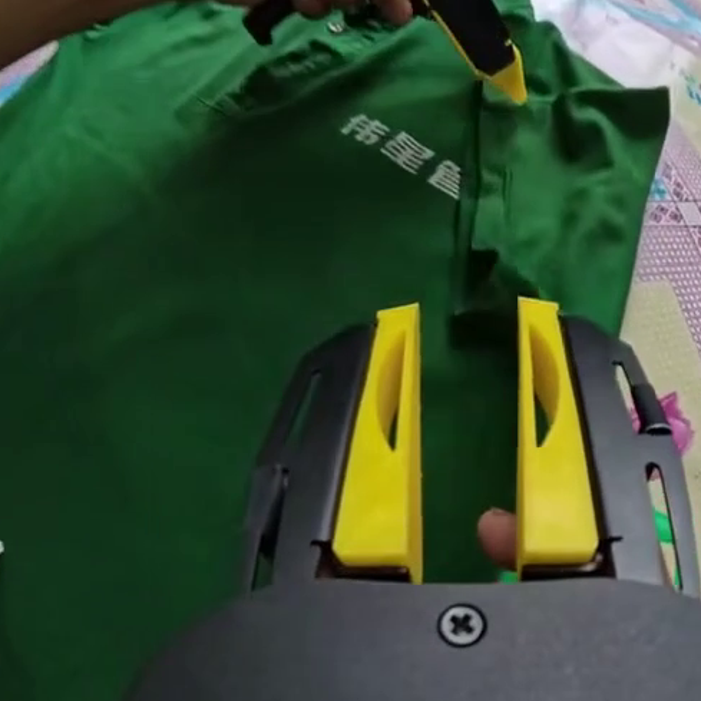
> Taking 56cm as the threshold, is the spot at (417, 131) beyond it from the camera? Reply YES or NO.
NO
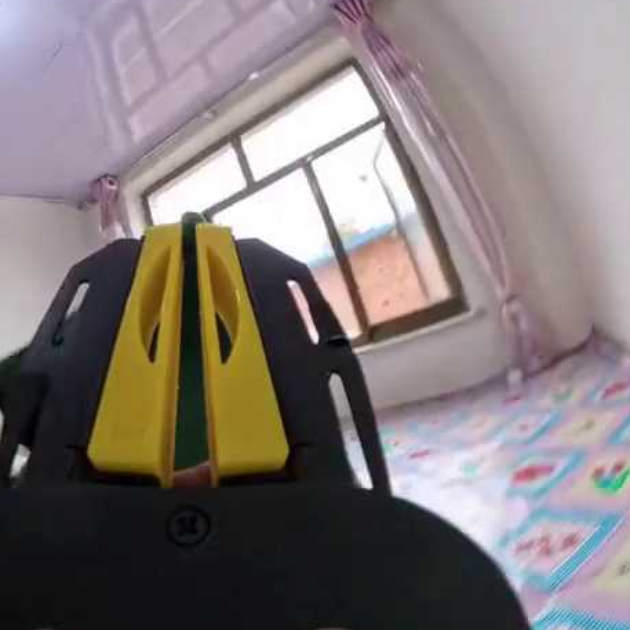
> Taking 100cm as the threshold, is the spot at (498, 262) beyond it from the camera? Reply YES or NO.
YES
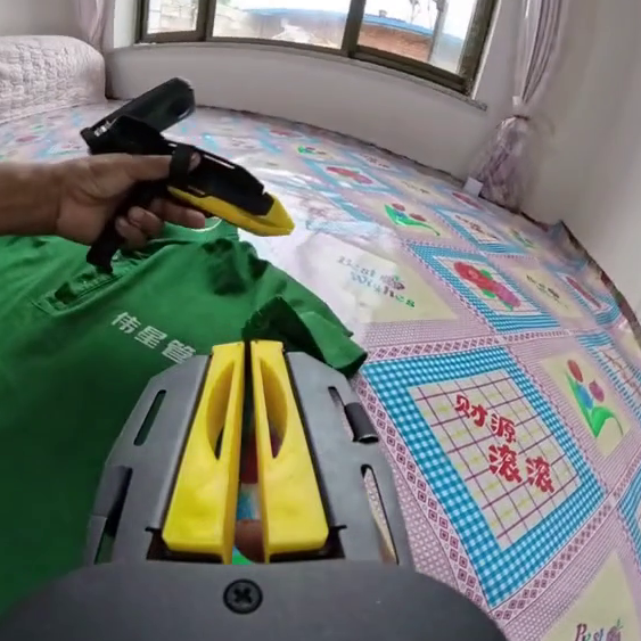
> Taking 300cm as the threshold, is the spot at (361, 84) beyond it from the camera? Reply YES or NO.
NO
